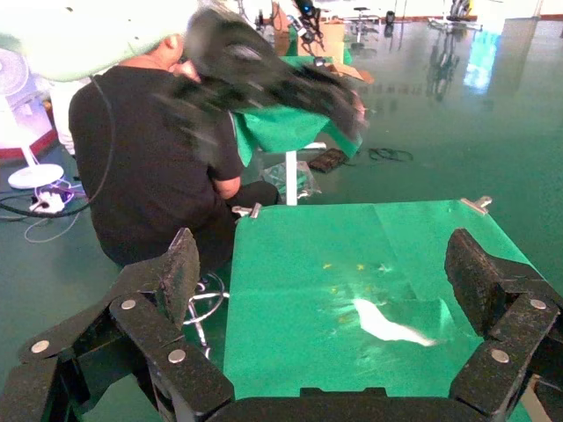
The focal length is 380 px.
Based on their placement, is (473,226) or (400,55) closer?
(473,226)

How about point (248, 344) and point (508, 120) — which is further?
point (508, 120)

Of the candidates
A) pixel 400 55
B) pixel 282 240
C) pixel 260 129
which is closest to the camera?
pixel 282 240

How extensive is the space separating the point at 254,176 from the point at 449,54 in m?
3.598

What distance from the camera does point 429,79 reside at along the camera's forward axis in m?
4.080

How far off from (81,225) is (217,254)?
156.6 cm

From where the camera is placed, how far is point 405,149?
282.0 cm

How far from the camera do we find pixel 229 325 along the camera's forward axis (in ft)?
2.154

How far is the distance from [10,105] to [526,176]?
130.30 inches

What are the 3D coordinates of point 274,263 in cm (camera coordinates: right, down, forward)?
(-1.3, 10.7, 78.4)

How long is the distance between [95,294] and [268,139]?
1.138 m

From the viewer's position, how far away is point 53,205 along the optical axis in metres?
2.295

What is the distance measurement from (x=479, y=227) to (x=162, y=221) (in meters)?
0.801

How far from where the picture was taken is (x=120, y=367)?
3.94 inches

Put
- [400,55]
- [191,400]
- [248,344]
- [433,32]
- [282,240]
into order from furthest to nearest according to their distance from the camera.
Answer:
[433,32]
[400,55]
[282,240]
[248,344]
[191,400]

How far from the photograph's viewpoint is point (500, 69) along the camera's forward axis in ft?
13.841

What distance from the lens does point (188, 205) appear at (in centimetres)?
106.5

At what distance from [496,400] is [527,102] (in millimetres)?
4167

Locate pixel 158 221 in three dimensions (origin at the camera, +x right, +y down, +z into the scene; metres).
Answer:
(-0.332, 0.030, 1.053)

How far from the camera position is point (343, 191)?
2390 mm

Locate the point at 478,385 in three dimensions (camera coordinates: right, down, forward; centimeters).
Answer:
(3.8, 3.4, 7.2)

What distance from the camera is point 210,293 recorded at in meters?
1.531

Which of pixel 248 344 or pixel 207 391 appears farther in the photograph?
pixel 248 344
